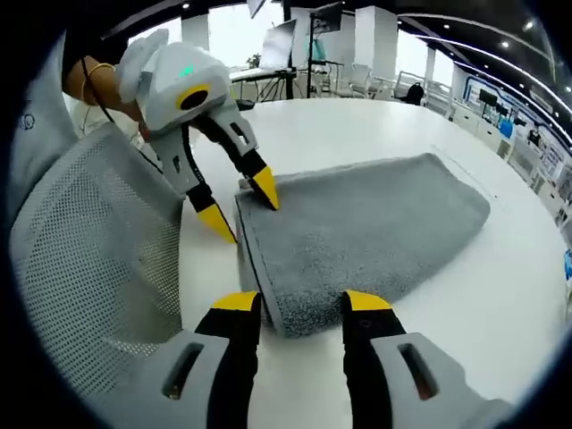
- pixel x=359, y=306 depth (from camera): 8.6 cm.
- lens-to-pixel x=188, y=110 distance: 10.8 cm.
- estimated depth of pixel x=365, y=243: 17.0 cm.
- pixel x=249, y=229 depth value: 18.6 cm.
